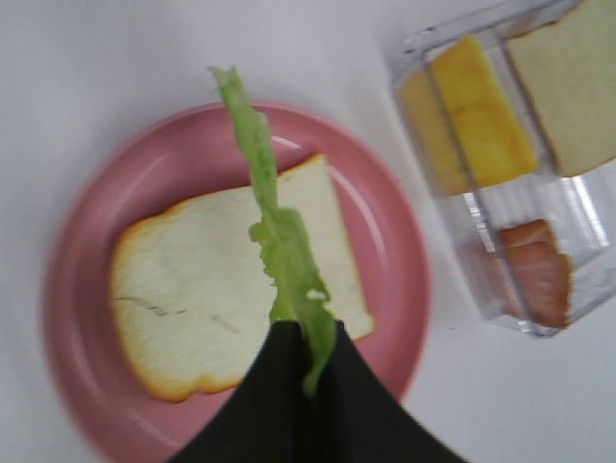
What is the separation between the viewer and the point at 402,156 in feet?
1.17

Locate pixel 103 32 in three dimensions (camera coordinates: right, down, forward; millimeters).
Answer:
(-115, -112, 307)

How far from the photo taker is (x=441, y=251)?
0.36 m

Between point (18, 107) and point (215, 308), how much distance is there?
0.15m

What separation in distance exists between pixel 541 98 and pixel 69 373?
333 mm

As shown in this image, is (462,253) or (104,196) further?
(462,253)

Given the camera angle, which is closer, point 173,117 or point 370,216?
point 173,117

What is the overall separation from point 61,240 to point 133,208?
3.9cm

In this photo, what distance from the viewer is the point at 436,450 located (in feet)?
0.24

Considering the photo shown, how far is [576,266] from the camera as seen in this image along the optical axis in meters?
0.39

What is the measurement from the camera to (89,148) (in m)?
0.30

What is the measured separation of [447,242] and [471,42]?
0.13m

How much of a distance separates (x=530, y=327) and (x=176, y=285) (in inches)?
7.79

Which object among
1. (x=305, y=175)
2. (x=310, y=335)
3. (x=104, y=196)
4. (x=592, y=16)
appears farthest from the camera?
(x=592, y=16)

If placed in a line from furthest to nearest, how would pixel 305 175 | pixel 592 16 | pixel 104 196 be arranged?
1. pixel 592 16
2. pixel 305 175
3. pixel 104 196

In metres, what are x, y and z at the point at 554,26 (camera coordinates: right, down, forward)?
(0.156, -0.130, 0.349)

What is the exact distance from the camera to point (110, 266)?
28.0 centimetres

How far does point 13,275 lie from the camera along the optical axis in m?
0.28

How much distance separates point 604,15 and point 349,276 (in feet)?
0.70

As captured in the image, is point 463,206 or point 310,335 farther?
point 463,206

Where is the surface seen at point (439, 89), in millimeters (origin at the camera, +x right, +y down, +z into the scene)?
(74, -80, 310)

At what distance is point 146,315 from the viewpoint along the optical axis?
27.3 centimetres

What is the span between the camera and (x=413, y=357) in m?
0.31
